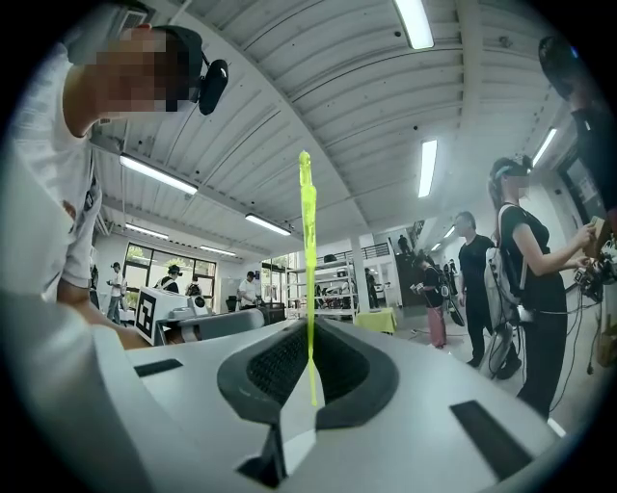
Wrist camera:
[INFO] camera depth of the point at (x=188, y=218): 9.9 ft.
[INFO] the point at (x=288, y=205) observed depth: 10.0 ft.
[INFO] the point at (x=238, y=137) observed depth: 5.0 ft.
